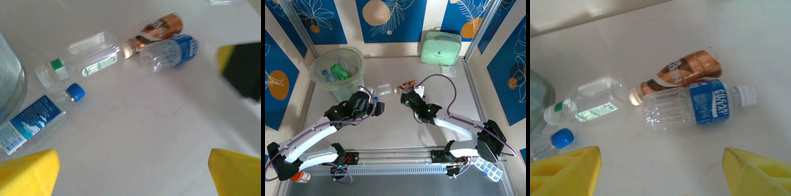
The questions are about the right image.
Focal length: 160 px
How far away along the pointing direction is the blue-labelled bottle at (693, 107) from the gripper fingertips (cm)? -> 12.1
Align with the blue-labelled bottle at (693, 107): left or right? -> right
Could you tell me how far to the left or right the brown-labelled bottle at (689, 68) is from the fingers (cm)? -> right: 4.3
